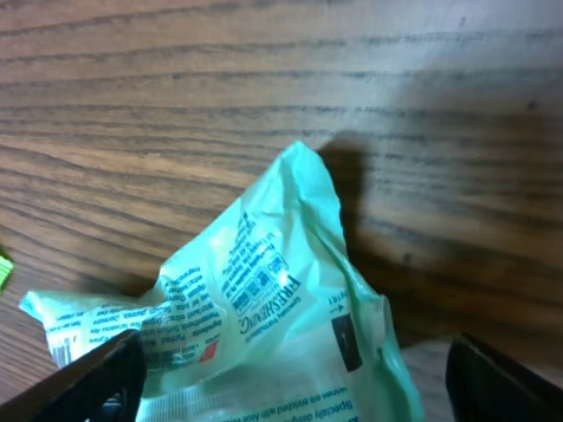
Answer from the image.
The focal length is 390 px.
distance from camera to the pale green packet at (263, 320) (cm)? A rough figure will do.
8 centimeters
